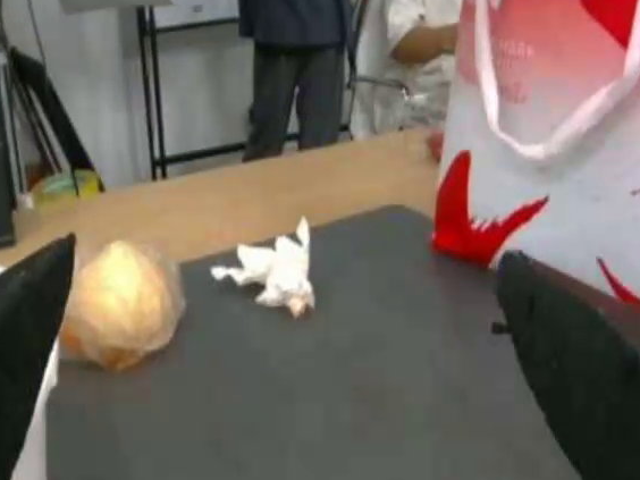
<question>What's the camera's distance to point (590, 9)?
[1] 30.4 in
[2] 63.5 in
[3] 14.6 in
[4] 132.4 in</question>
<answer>[3] 14.6 in</answer>
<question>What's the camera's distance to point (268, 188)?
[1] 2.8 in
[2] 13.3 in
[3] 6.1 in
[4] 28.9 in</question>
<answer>[4] 28.9 in</answer>
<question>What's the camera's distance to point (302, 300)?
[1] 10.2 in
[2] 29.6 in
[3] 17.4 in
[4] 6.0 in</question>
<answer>[3] 17.4 in</answer>
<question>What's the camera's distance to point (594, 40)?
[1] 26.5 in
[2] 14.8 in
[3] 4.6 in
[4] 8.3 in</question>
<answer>[2] 14.8 in</answer>
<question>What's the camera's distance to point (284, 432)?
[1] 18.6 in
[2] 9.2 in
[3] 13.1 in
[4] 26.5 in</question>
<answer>[3] 13.1 in</answer>
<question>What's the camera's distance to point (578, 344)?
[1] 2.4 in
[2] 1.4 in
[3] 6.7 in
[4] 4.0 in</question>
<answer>[4] 4.0 in</answer>
